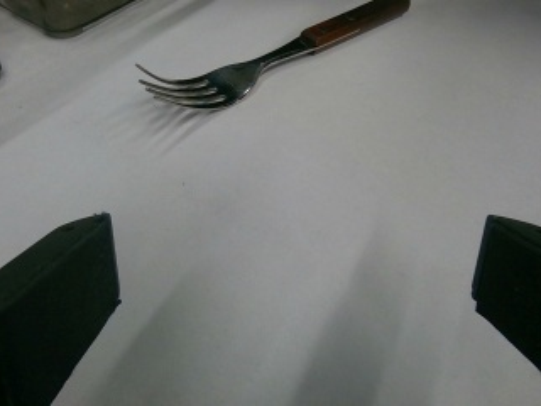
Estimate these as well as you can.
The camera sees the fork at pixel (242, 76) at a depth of 7.1in.
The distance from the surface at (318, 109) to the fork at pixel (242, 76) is 1.6in.
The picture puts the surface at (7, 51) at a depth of 6.6in.
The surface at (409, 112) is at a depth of 7.5in.
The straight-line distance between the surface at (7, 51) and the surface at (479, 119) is 9.4in.
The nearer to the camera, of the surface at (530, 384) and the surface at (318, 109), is the surface at (530, 384).
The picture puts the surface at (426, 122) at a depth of 7.4in.
